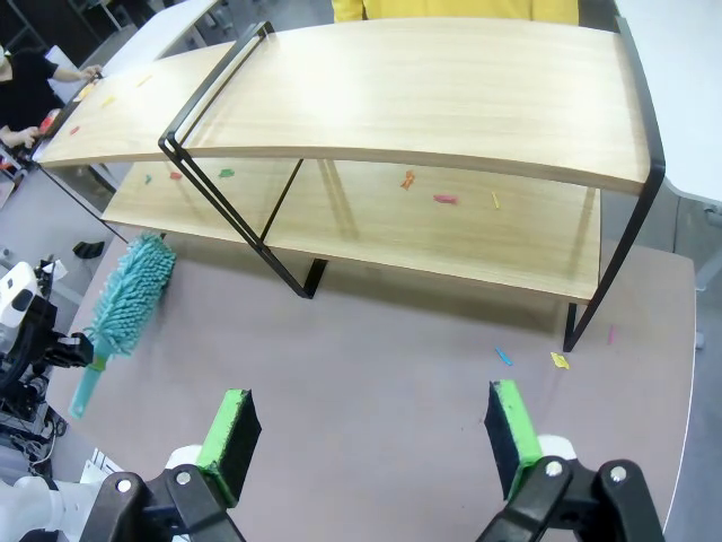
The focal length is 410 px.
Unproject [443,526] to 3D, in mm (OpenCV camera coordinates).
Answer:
(103, 311, 441)

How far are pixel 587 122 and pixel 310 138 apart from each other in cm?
21.3

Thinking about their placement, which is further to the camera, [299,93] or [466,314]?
[466,314]

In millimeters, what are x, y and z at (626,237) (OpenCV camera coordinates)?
(206, -32, 270)

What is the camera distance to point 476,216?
0.442 metres

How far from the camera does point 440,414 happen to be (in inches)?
20.07

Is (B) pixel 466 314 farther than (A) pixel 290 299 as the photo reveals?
No

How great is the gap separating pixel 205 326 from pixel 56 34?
4.489m

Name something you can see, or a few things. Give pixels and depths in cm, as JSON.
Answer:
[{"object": "shelves", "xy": [429, 92], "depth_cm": 30.1}, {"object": "brush", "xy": [129, 294], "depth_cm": 63.8}]

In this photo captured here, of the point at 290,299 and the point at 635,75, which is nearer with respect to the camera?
the point at 635,75

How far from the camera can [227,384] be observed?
0.616m

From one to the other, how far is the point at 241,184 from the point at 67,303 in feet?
6.664

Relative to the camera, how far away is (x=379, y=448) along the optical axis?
51.1 cm

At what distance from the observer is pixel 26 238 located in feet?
8.217

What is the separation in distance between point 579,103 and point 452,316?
36.1 centimetres

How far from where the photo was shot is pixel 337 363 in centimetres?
58.3

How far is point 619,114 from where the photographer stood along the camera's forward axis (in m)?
0.247

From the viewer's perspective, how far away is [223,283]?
0.711 m
